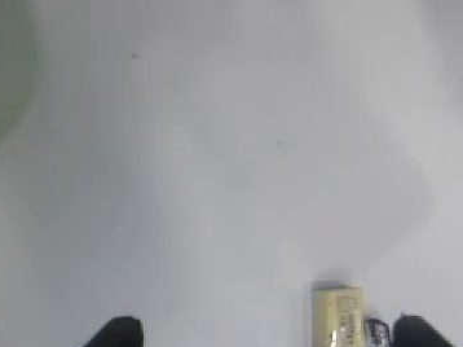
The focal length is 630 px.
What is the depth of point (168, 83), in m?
0.266
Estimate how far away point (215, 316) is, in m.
0.274
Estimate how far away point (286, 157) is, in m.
0.297
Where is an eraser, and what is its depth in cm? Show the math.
Position in the image: (336, 319)
Edge pixels: (311, 321), (364, 321)
Span in the image = 364 − 311 = 53 px
True span ≈ 2.6 cm
Distance = focal length × true span / span in the image = 630 × 2.6 / 53 = 30.9 cm
